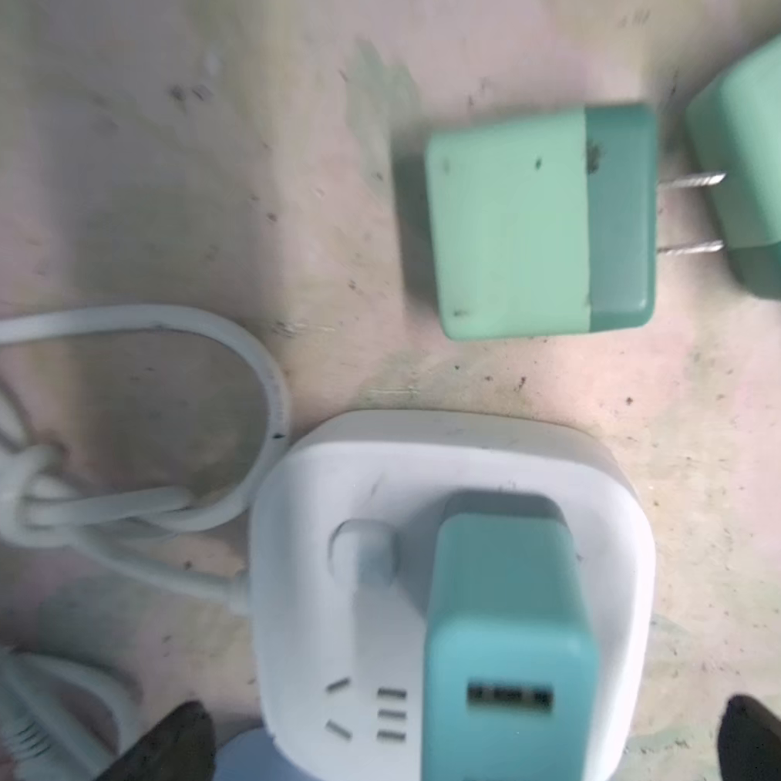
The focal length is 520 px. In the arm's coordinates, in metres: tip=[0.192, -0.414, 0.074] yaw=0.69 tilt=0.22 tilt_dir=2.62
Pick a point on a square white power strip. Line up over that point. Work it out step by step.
Square white power strip: at (320, 559)
Spot straight below the gripper: (465, 706)
Offset right in the image ≈ -0.035 m
Offset up in the image ≈ 0.011 m
Image right, in the arm's axes = (cos(yaw), sin(yaw)) = (cos(0.69), sin(0.69)) = (0.771, 0.637)
Image up, in the arm's axes = (-sin(yaw), cos(yaw)) = (-0.637, 0.771)
Move = offset right * image right + offset up * image up = -0.035 * (0.771, 0.637) + 0.011 * (-0.637, 0.771) = (-0.034, -0.014) m
Goal = tip + move = (0.192, -0.414) + (-0.034, -0.014) = (0.158, -0.428) m
Length of the move = sqrt((-0.034)^2 + (-0.014)^2) = 0.037 m
Already lined up (within 0.02 m)? 0.037 >= 0.02, so no
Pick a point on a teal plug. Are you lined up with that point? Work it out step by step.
Teal plug: at (501, 637)
Spot straight below the gripper: (465, 706)
Offset right in the image ≈ 0.007 m
Offset up in the image ≈ 0.026 m
Image right, in the arm's axes = (cos(yaw), sin(yaw)) = (cos(0.69), sin(0.69)) = (0.771, 0.637)
Image up, in the arm's axes = (-sin(yaw), cos(yaw)) = (-0.637, 0.771)
Move = offset right * image right + offset up * image up = 0.007 * (0.771, 0.637) + 0.026 * (-0.637, 0.771) = (-0.011, 0.025) m
Goal = tip + move = (0.192, -0.414) + (-0.011, 0.025) = (0.181, -0.389) m
Length of the move = sqrt((-0.011)^2 + 0.025^2) = 0.027 m
Lined up (within 0.02 m)? 0.027 >= 0.02, so no
